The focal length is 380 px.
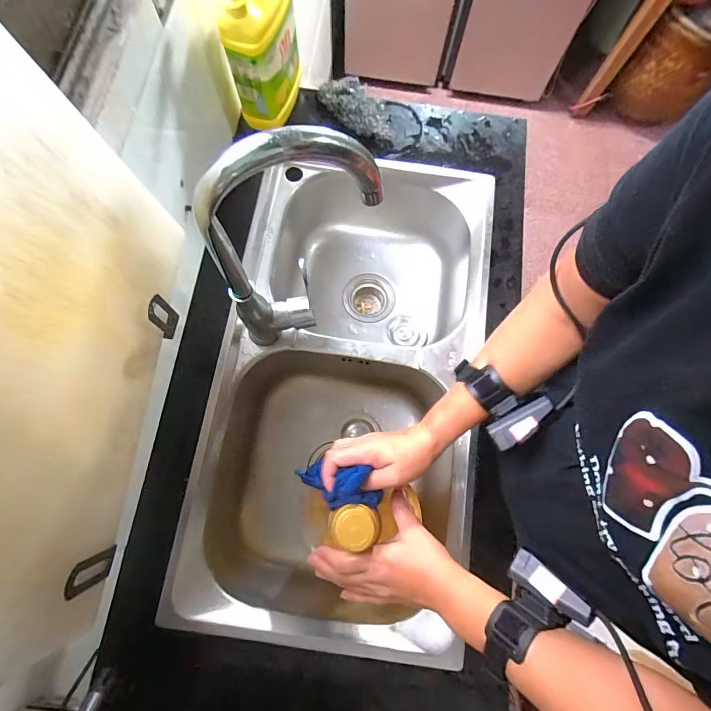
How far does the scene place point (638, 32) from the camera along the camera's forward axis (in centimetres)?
137.1

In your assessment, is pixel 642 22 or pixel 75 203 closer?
pixel 75 203

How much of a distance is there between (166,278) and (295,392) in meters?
0.321

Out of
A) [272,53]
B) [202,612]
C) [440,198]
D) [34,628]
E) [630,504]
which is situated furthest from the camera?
[440,198]

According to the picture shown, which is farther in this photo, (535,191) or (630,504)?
(535,191)

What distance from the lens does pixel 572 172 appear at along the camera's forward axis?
5.360 ft

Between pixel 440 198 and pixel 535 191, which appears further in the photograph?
pixel 535 191

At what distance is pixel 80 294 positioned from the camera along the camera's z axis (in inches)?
12.81

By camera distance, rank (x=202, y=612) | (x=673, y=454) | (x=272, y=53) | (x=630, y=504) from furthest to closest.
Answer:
(x=272, y=53)
(x=202, y=612)
(x=630, y=504)
(x=673, y=454)

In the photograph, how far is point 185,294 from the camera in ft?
1.827

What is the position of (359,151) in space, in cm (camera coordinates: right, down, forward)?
(0.3, -16.3, 30.3)

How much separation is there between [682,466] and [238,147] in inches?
13.76

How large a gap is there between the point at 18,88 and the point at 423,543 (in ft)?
1.677

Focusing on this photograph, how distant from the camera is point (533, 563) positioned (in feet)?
1.149

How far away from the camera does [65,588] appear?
330 mm

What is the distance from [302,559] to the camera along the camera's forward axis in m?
0.685

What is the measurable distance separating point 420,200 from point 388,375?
1.091 ft

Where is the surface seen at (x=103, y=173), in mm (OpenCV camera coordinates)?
(-229, -166, 346)

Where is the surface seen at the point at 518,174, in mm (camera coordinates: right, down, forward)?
(285, -315, 663)

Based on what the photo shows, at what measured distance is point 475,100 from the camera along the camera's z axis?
1.700m

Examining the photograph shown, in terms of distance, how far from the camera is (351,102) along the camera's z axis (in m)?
0.658

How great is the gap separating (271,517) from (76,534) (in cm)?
38.3

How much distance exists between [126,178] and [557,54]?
7.692 feet
